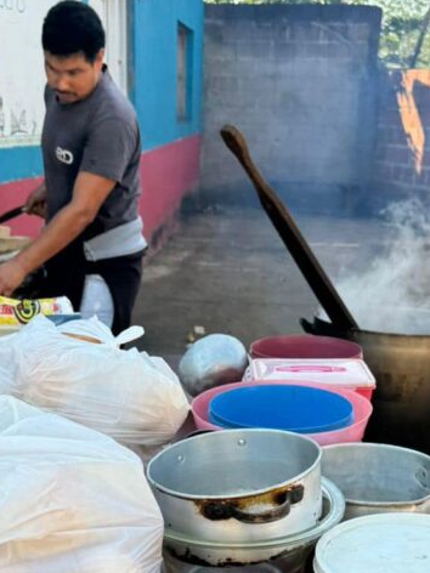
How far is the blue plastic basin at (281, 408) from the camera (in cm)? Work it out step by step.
Edges: (209, 402), (353, 414)
Actual span ≈ 32.6 cm
Span in the image = √((353 - 209)² + (414 - 402)²) = 144 px
Focal length ≈ 740 px
Distance from the camera = focal length · actual span / span in the image = 740 · 32.6 / 144 = 167.5 cm
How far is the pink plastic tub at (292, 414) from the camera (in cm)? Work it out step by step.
Edges: (192, 399), (368, 422)
Actual span ≈ 38.7 cm
Span in the image = √((368 - 192)² + (422 - 399)²) = 177 px
Distance from the camera = focal length · actual span / span in the image = 740 · 38.7 / 177 = 161.8 cm
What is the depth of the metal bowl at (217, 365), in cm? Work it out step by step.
Edges: (177, 373), (246, 349)
Actual span ≈ 18.9 cm
Span in the image = √((246 - 177)² + (373 - 349)²) = 73 px
Distance from the camera = focal length · actual span / span in the image = 740 · 18.9 / 73 = 191.6 cm
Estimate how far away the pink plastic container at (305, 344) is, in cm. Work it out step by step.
Edges: (250, 346), (359, 346)
Actual span ≈ 33.4 cm
Span in the image = 359 - 250 = 109 px
Distance from the camera = focal length · actual span / span in the image = 740 · 33.4 / 109 = 226.8 cm
